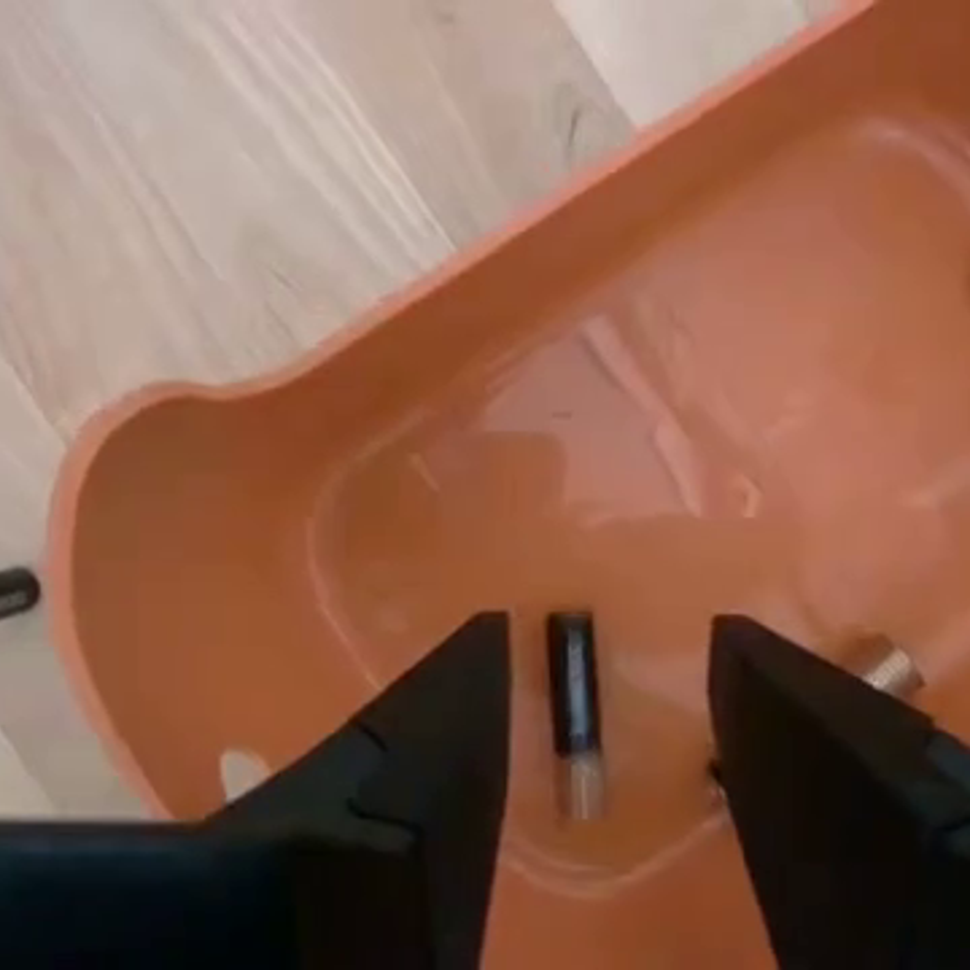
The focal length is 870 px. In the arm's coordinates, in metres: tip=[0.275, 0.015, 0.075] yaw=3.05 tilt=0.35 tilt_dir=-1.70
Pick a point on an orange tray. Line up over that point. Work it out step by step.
Orange tray: pixel (208, 486)
Going straight down, the gripper lands at: (580, 570)
Gap right in the image ≈ -0.064 m
Gap up in the image ≈ 0.018 m
Image right, in the arm's axes = (cos(yaw), sin(yaw)) = (cos(3.05), sin(3.05)) = (-0.996, 0.091)
Image up, in the arm's axes = (-sin(yaw), cos(yaw)) = (-0.091, -0.996)
Move = gap right * image right + gap up * image up = -0.064 * (-0.996, 0.091) + 0.018 * (-0.091, -0.996) = (0.062, -0.024) m
New position = tip + move = (0.275, 0.015) + (0.062, -0.024) = (0.337, -0.009) m
Distance to move = sqrt(0.062^2 + (-0.024)^2) = 0.066 m
Lined up before moving (within 0.02 m)? 0.066 >= 0.02, so no
